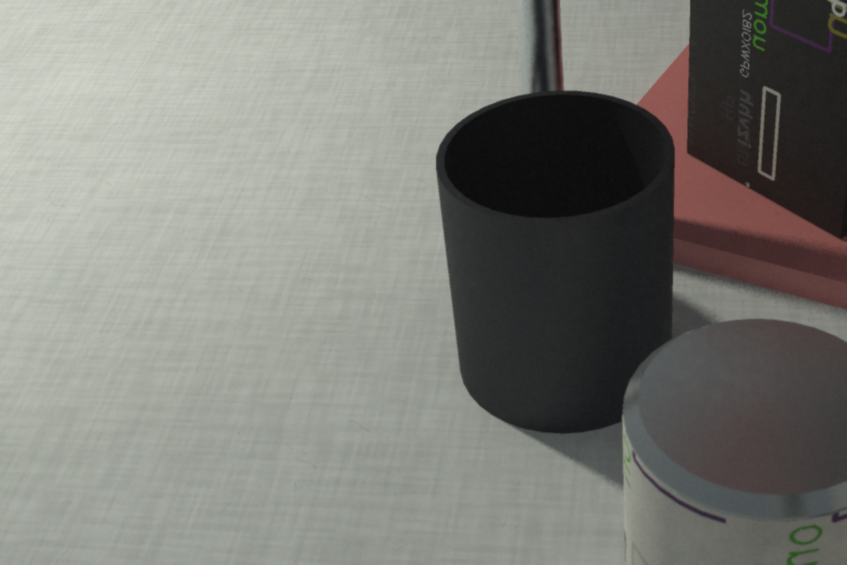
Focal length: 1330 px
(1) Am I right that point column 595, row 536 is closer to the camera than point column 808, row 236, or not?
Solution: yes
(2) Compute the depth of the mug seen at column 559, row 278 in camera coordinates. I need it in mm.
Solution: 454mm
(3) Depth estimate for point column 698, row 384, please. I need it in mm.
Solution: 358mm
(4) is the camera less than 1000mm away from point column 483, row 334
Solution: yes
